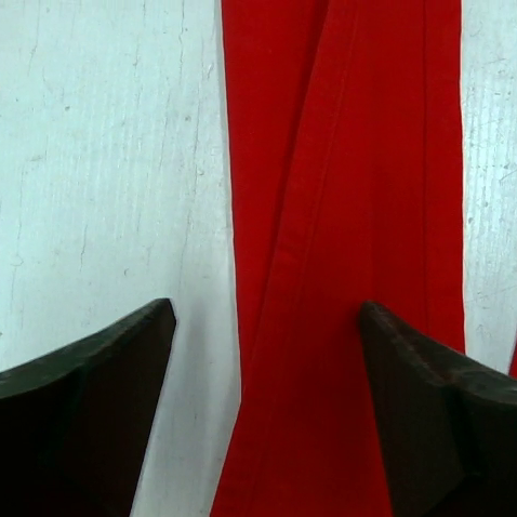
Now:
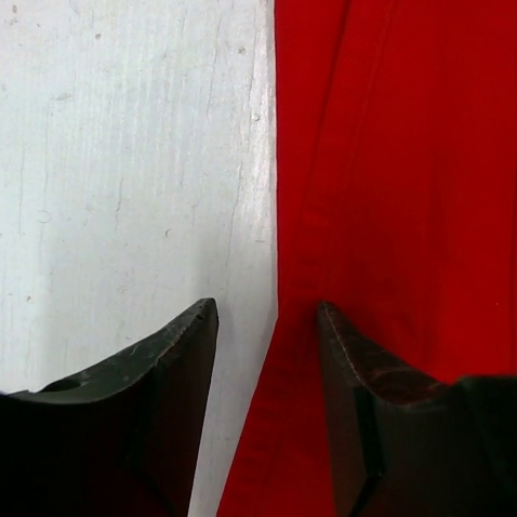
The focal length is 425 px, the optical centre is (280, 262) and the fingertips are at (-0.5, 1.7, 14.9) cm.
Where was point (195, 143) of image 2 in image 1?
[149, 194]
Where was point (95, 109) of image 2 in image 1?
[64, 168]
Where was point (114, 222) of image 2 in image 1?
[79, 263]
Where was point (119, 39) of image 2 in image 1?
[85, 110]
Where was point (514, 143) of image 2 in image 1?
[416, 189]
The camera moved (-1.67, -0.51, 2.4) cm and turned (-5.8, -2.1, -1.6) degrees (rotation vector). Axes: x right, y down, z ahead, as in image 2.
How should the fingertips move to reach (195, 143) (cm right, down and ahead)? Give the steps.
Match in image 1: (149, 194)
Lens distortion: small
Corrected for the turn = (149, 194) rotated by (5.8, 2.1, 1.6) degrees = (166, 146)
Disparity in x = 166 - 195 = -29 px
Pixels from centre = 166 - 280 = -114 px
Depth = (focal length * move right - pixels from centre * move ahead) / disparity = (425 * (-1.67) - (-114) * 2.4) / (-29) = (-709.75 - (-273.6)) / (-29) = -436.15 / (-29) = 15.0 cm
Right of the camera = (x - centre x) * depth / focal length = (195 - 280) * 15.0 / 425 = -3.0 cm
Down from the camera = (y - centre y) * depth / focal length = (143 - 262) * 15.0 / 425 = -4.2 cm
From the fingertips = (right, down, depth) - fingertips = (-3.0, -4.2, 15.0) - (-0.5, 1.7, 14.9) = (-2.5, -5.9, 0.1) cm
If I closed now, would that point be between the fingertips? no
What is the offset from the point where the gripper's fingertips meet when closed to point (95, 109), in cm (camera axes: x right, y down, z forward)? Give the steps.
Match in image 1: (64, 168)
Lens distortion: small, but the shift is too small to rely on once the turn is undone
Estimated depth ≈ 15.0 cm
Right of the camera = (x - centre x) * depth / focal length = (95 - 280) * 15.0 / 425 = -6.5 cm
Down from the camera = (y - centre y) * depth / focal length = (109 - 262) * 15.0 / 425 = -5.4 cm
From the fingertips = (right, down, depth) - fingertips = (-6.5, -5.4, 15.0) - (-0.5, 1.7, 14.9) = (-6.0, -7.1, 0.1) cm
If I closed now, would that point be between the fingertips? no
